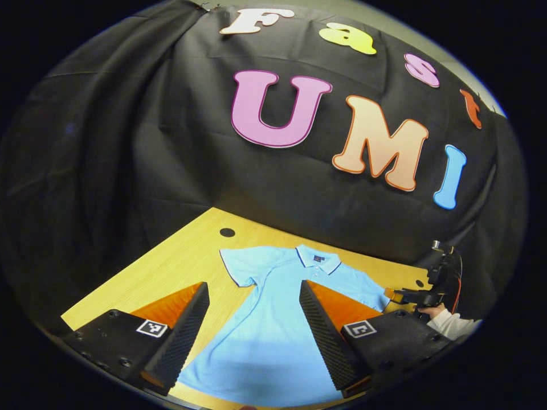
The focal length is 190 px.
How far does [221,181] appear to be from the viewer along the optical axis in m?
0.641

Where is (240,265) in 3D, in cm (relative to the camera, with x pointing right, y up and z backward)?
(-8.7, -18.5, -46.2)

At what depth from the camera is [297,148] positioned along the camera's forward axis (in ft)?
1.786

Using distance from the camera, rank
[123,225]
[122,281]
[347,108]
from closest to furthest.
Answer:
1. [122,281]
2. [347,108]
3. [123,225]

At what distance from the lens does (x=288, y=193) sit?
2.005 ft

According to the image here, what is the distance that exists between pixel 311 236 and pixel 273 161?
0.337 metres

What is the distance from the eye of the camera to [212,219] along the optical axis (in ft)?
2.087

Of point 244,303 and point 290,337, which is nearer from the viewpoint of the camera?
point 290,337

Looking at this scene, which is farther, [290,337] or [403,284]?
[403,284]

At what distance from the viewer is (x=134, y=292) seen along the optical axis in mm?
263

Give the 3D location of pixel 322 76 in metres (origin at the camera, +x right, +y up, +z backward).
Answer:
(0.172, 0.475, -0.439)

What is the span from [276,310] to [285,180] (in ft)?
1.430

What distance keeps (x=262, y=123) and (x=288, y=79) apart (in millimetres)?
200

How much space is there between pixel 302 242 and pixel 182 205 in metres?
0.508

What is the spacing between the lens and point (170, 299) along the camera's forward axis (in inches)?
3.95

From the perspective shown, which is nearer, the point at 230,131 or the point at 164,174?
the point at 230,131

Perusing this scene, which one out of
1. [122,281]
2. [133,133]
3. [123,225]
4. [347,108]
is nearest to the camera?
[122,281]

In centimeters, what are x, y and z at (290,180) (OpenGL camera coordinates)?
(5.8, 9.2, -59.0)

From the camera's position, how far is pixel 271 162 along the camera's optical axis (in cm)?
57.7

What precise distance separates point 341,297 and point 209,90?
28.04 inches

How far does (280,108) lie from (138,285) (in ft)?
2.211

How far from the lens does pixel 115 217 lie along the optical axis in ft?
1.817

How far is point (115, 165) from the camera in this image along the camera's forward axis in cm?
49.8
